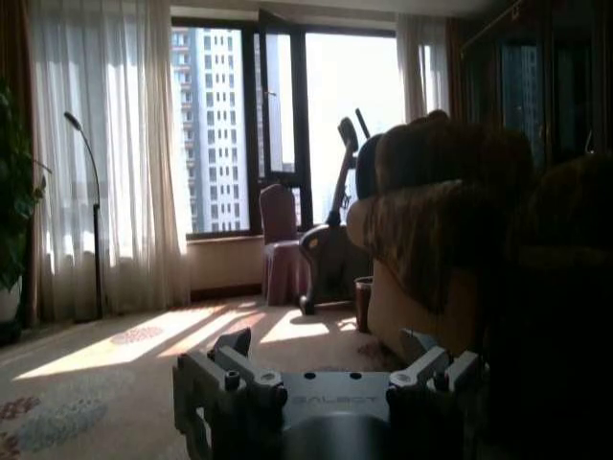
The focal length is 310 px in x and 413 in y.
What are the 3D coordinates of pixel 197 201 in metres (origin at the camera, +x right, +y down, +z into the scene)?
(-1.184, -0.265, 3.287)

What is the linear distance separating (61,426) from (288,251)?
74.80 inches

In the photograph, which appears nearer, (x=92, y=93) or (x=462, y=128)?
(x=462, y=128)

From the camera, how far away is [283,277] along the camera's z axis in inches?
113.24

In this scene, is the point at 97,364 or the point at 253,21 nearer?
the point at 97,364

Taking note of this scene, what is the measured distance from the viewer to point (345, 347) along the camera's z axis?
1.817 meters

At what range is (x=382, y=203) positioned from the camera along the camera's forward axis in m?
1.324

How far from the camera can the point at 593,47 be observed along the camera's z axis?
2246 millimetres

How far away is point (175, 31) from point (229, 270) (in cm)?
197.3

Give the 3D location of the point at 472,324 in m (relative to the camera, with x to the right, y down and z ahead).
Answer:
(0.532, 0.218, 1.006)

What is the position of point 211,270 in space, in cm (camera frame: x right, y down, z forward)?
(-100.9, 27.5, 318.5)

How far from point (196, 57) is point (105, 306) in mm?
2086

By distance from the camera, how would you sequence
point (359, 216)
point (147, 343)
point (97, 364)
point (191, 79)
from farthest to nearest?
point (191, 79) > point (147, 343) > point (97, 364) > point (359, 216)

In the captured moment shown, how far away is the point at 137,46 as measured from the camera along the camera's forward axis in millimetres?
3004

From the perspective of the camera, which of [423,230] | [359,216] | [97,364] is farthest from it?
[97,364]

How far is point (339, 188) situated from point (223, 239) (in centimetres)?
131.8

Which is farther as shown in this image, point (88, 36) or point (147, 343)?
point (88, 36)

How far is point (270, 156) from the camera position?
3348mm

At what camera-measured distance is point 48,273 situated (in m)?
2.795

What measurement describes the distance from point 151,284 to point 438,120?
269.4cm

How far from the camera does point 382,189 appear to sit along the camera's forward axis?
1563mm

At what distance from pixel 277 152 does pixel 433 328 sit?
256.7cm

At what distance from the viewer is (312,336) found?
6.590 feet
